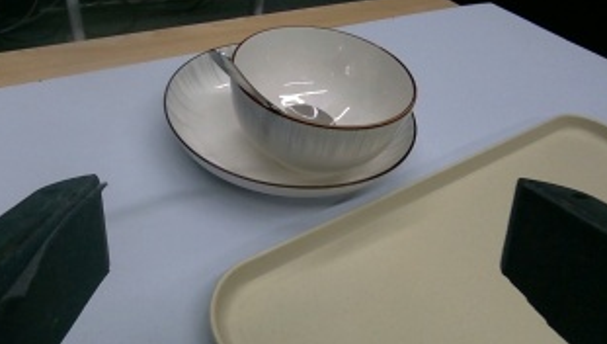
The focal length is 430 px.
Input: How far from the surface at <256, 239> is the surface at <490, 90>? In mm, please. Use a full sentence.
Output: The vector from the surface at <490, 90> to the surface at <256, 239> has a length of 303 mm.
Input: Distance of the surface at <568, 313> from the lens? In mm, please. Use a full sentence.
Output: The camera sees the surface at <568, 313> at a depth of 82 mm.
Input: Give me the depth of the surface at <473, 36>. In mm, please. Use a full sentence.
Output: Along the camera's viewing axis, the surface at <473, 36> is 528 mm out.
